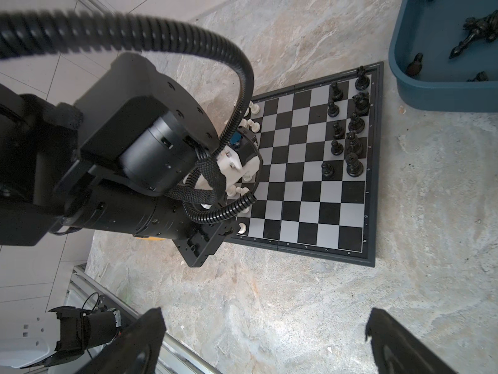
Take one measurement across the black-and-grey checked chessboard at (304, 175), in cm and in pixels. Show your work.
Real size: about 24.7 cm
Edges: (301, 254), (309, 81)
Size in the image = sqrt((309 - 301)^2 + (254 - 81)^2) = 173 px
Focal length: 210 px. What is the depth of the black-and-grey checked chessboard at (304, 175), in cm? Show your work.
Depth = focal length * real size / size in the image = 210 * 24.7 / 173 = 30.0 cm
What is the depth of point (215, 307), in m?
0.370
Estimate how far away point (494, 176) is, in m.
0.221
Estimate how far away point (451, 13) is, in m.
0.264
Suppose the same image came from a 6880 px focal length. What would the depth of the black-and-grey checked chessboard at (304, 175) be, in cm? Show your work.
Depth = focal length * real size / size in the image = 6880 * 24.7 / 173 = 982.3 cm
